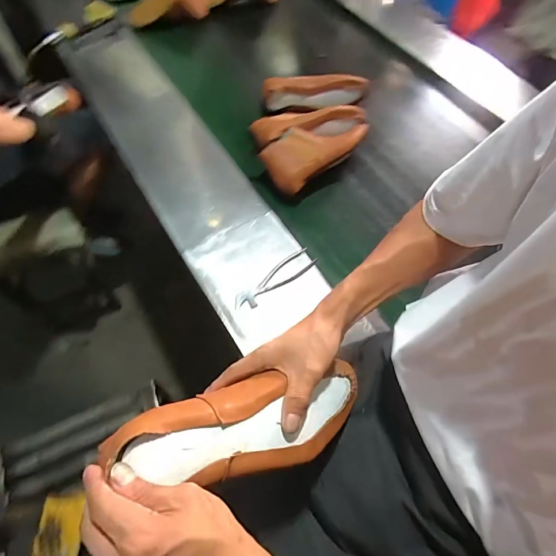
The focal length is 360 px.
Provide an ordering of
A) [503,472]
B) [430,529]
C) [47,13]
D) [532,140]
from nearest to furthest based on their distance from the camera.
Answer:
[532,140]
[503,472]
[430,529]
[47,13]

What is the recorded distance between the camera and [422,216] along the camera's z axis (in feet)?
1.43

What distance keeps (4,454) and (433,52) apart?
180.3 cm

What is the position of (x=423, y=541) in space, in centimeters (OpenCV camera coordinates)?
(15.4, 27.9, 38.1)

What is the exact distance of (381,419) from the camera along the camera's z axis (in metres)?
0.44

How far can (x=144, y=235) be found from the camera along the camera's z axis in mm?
1289

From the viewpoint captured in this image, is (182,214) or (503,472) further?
(182,214)

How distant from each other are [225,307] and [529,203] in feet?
1.70

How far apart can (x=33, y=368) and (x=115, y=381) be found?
28.4cm

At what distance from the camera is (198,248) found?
771 millimetres

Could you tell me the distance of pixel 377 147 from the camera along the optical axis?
39.13 inches

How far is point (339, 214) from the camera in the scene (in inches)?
34.95

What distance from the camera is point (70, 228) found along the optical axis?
1029 millimetres

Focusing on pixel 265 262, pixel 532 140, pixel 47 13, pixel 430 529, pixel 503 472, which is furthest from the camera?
pixel 47 13

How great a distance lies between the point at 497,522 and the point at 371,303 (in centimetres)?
23.4

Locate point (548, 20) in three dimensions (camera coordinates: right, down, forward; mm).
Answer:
(952, -906, 1268)

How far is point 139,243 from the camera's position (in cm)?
131.2

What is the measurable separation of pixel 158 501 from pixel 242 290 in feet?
1.50

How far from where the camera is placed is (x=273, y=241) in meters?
0.79

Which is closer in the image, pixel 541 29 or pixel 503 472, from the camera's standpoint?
pixel 503 472

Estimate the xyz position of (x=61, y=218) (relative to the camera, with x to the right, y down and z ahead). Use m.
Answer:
(-0.613, -0.169, 1.022)

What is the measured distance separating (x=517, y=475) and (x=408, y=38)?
2.15m

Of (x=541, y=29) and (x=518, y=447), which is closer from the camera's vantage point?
(x=518, y=447)
